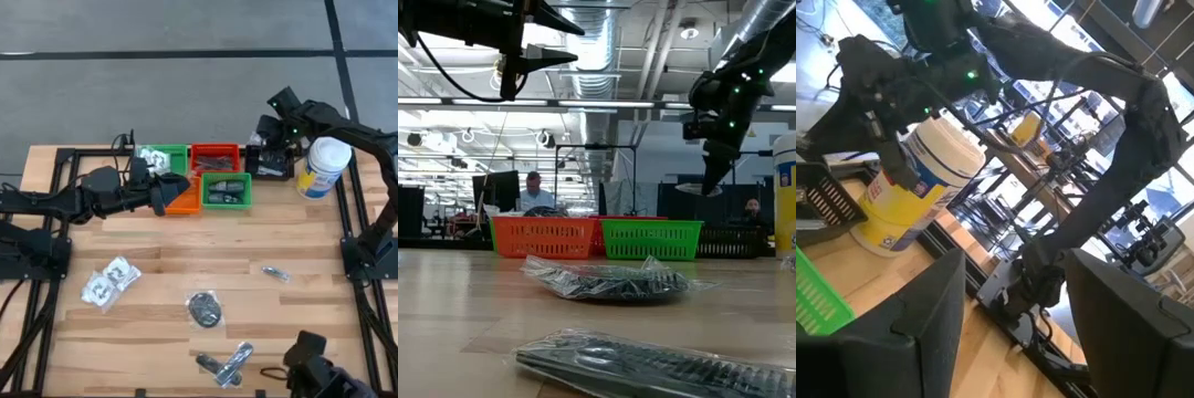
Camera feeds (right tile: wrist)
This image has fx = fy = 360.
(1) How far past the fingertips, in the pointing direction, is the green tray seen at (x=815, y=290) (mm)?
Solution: Approx. 210 millimeters.
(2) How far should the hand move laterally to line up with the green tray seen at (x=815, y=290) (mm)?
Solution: Close to 186 millimeters to the left.
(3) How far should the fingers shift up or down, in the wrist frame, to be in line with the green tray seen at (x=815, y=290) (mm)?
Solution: You need 150 millimeters down.
